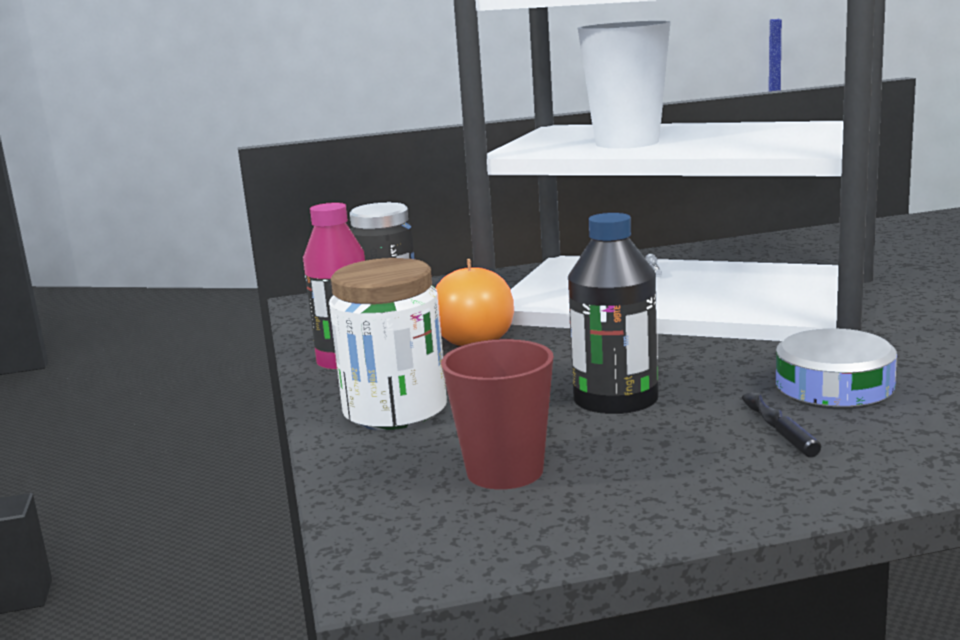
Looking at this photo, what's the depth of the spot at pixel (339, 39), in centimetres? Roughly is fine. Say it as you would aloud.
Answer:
four hundred sixteen centimetres
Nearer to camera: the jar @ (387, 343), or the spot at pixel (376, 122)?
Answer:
the jar @ (387, 343)
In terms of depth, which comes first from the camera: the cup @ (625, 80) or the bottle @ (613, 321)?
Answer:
the bottle
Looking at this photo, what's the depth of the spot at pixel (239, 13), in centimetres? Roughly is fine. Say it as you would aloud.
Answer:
four hundred twenty-three centimetres
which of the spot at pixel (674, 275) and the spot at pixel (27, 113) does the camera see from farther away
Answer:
the spot at pixel (27, 113)
